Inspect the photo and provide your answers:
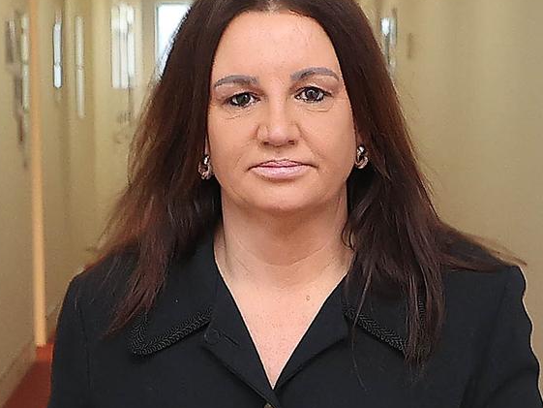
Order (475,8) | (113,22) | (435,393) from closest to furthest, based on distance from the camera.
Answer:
1. (435,393)
2. (475,8)
3. (113,22)

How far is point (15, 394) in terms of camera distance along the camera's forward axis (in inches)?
162

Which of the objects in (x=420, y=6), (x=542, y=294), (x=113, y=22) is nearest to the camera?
(x=542, y=294)

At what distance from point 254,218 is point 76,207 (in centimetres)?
519

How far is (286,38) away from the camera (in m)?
1.12

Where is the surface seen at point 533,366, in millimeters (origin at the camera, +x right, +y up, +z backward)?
(309, -192, -1166)

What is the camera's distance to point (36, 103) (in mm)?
4824

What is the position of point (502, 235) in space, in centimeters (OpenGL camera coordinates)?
(72, -10, -309)

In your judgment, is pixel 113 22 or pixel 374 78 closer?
pixel 374 78

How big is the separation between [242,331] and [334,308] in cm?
12

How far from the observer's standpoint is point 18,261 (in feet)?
14.2

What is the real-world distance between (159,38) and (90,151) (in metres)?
3.16

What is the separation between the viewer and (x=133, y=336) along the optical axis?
1.25 metres

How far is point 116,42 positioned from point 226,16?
24.7 ft

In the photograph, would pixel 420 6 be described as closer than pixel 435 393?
No

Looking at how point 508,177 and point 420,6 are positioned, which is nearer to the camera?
point 508,177

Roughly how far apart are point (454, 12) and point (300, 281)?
9.10ft

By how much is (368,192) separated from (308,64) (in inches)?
9.4

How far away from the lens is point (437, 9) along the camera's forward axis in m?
4.14

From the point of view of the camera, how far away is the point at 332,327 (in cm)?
120

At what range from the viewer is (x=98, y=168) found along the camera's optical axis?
742 cm

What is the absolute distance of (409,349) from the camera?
118 cm

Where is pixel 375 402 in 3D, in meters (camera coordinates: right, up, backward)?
(0.12, -0.24, -1.17)
